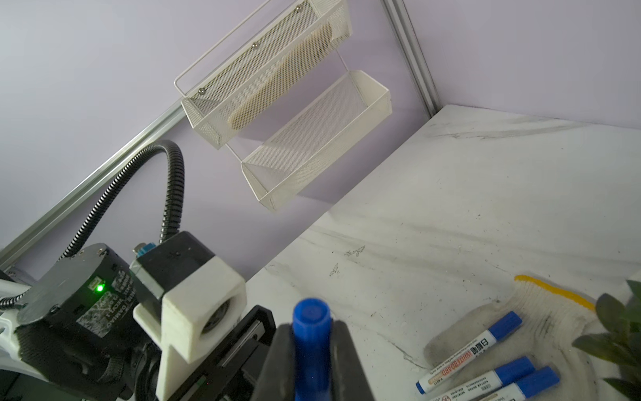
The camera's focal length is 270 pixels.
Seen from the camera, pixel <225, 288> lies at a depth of 11.6 centimetres.
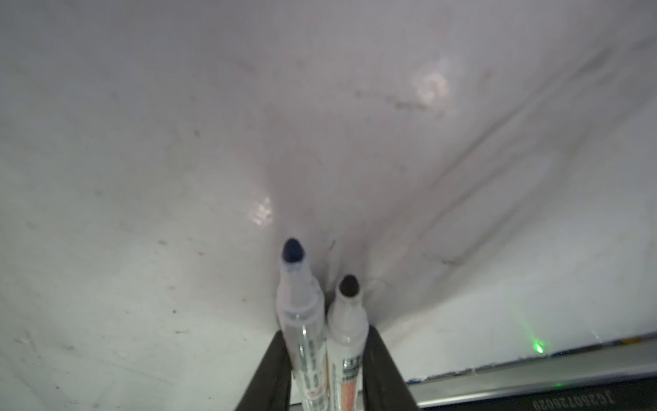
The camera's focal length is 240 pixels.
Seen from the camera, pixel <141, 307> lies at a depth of 8.2 centimetres.
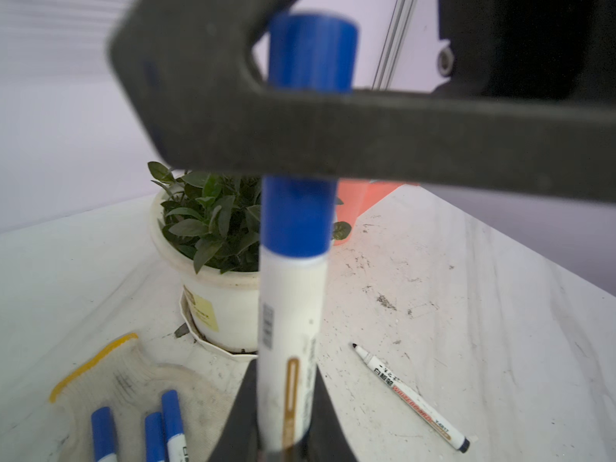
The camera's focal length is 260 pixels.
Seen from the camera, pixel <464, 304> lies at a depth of 39.7 centimetres.
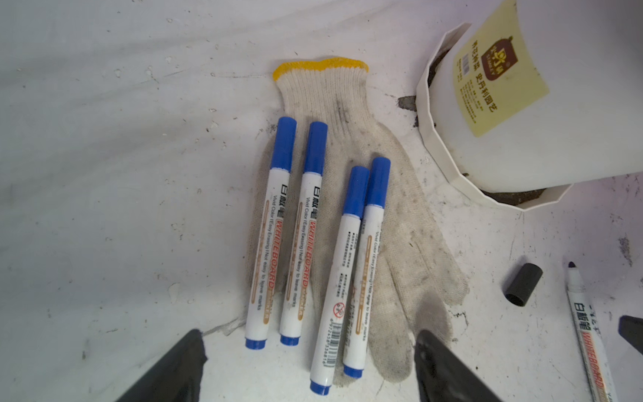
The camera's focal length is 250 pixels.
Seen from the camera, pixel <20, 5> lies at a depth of 15.7 centimetres.
